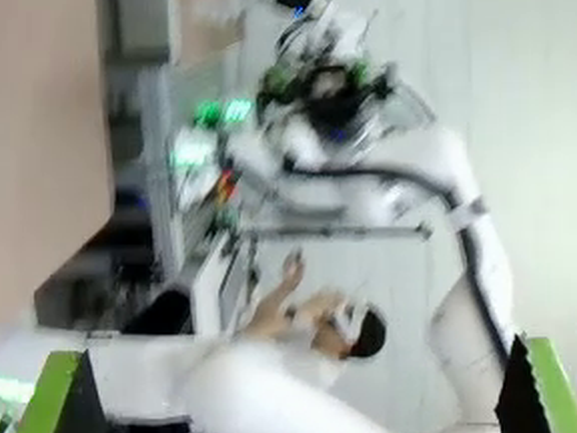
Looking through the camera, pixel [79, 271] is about 2.1m away.
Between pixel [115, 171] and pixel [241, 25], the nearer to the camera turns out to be pixel [115, 171].
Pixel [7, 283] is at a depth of 0.7m.
